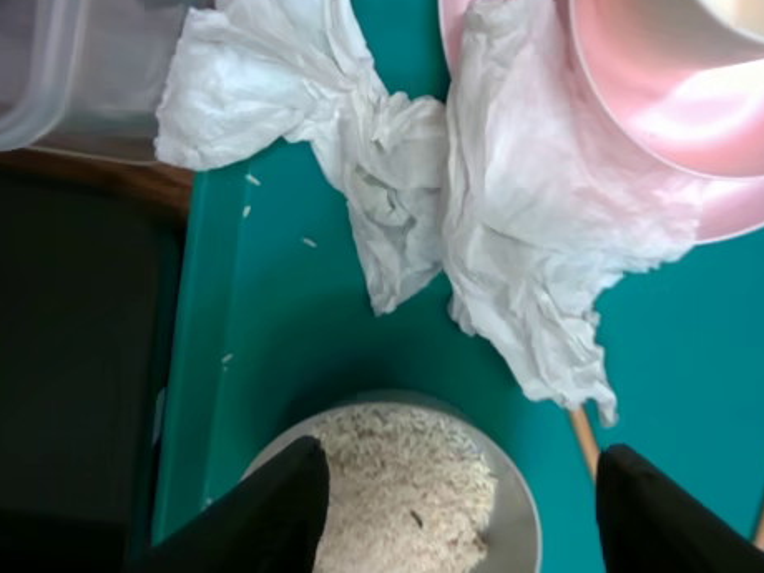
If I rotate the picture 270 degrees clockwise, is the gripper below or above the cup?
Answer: below
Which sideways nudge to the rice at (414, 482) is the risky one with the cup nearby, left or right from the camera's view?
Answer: right
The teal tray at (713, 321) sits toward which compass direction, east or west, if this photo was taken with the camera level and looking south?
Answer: west
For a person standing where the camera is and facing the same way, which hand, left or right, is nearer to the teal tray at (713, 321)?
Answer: right
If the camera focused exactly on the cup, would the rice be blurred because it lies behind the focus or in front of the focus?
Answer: behind the focus
